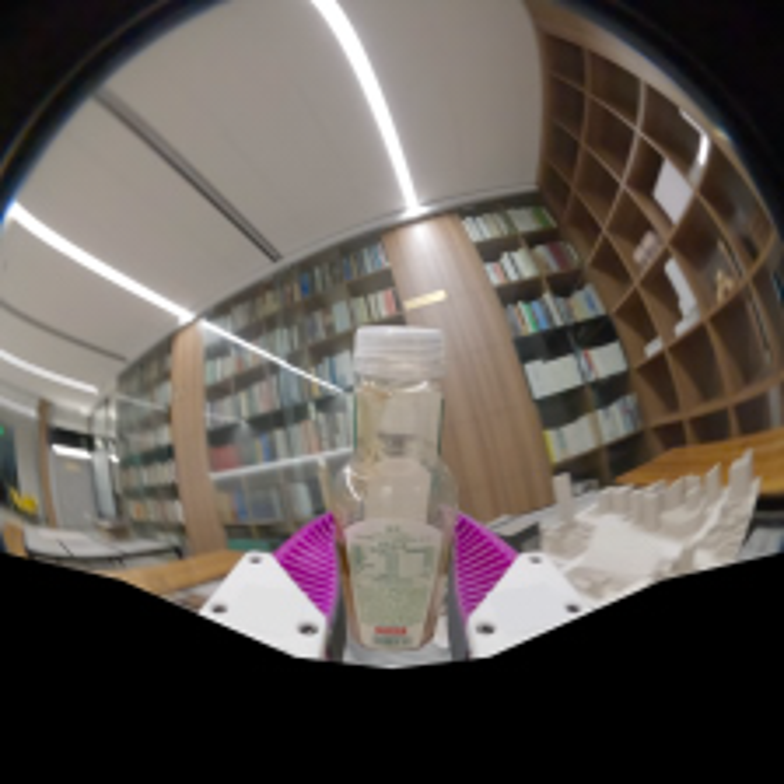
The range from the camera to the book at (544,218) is 2326 mm.
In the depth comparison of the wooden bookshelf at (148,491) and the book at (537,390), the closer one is the book.
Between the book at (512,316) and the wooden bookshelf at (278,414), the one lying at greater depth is the wooden bookshelf.
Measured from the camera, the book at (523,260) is 2290 mm away.
